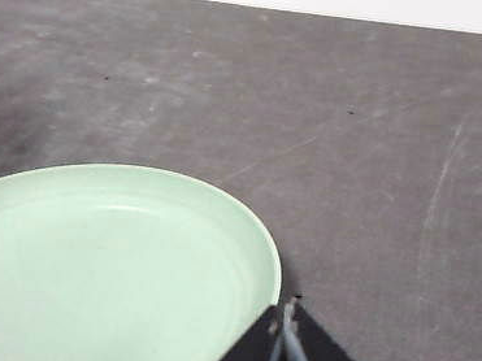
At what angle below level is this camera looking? 32°
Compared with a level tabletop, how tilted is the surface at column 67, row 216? 20°
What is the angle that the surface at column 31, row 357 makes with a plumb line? 90°
